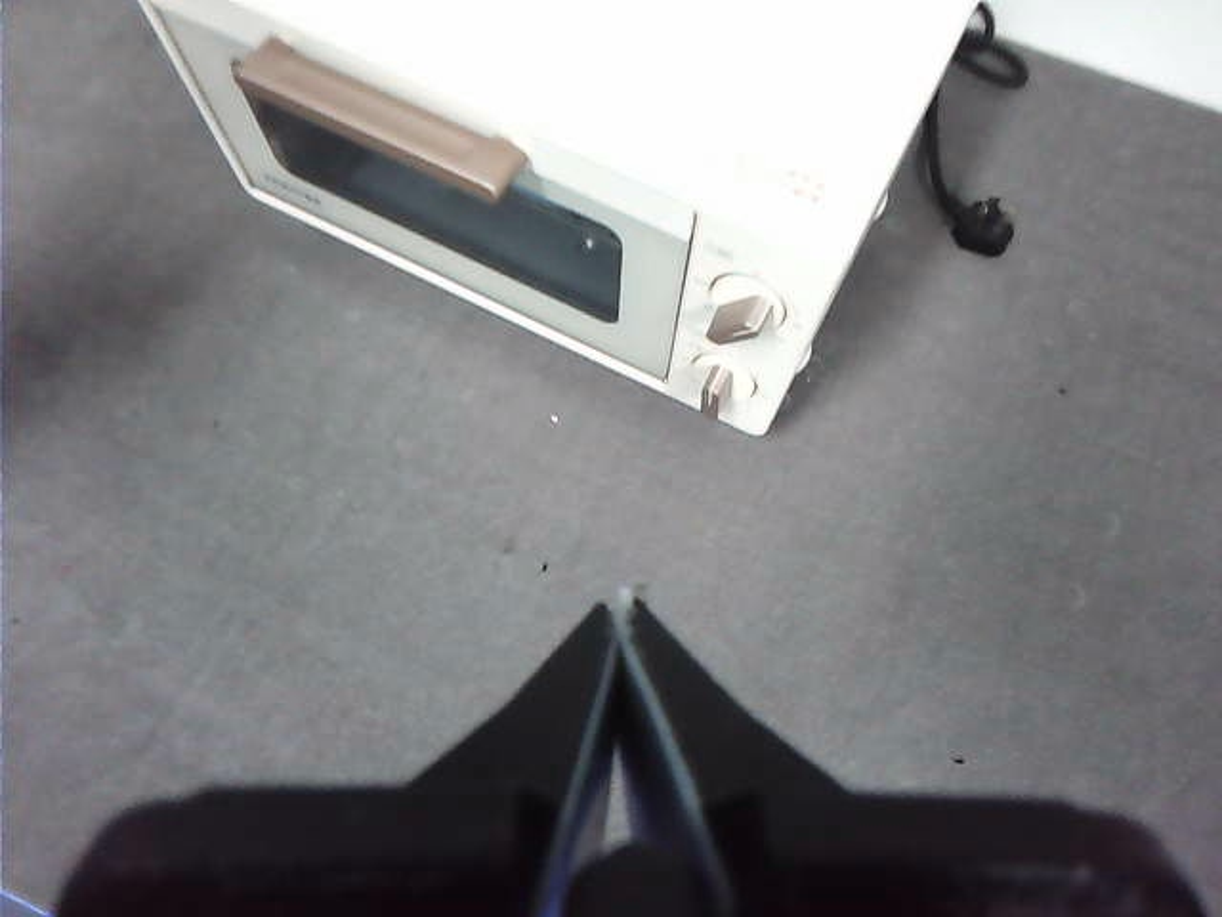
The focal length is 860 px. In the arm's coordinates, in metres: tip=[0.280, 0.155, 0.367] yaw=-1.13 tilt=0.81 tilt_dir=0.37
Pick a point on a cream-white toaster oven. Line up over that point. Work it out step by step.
Cream-white toaster oven: pixel (646, 182)
Spot straight below the gripper: (571, 785)
Offset right in the image ≈ 0.017 m
Offset up in the image ≈ 0.216 m
Image right, in the arm's axes = (cos(yaw), sin(yaw)) = (cos(-1.13), sin(-1.13)) = (0.427, -0.904)
Image up, in the arm's axes = (-sin(yaw), cos(yaw)) = (0.904, 0.427)
Move = offset right · image right + offset up · image up = 0.017 · (0.427, -0.904) + 0.216 · (0.904, 0.427) = (0.203, 0.077) m
Goal = tip + move = (0.280, 0.155) + (0.203, 0.077) = (0.483, 0.232) m
Length of the move = √(0.203² + 0.077²) = 0.217 m
Lined up before the move (within 0.02 m)? 0.217 ≥ 0.02, so no
